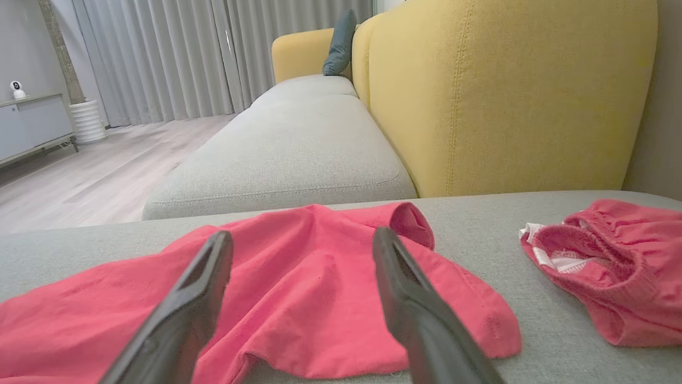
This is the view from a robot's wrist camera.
> Seen from the camera, which is farther off, the spot at <485, 132> or the spot at <144, 168>?
spot at <144, 168>
> Depth of the spot at <69, 195> from the viewer (metres)? A rough figure will do.
1.7
> At what distance from the camera does the spot at <229, 100> appear (metres)? A rough figure will do.
3.8
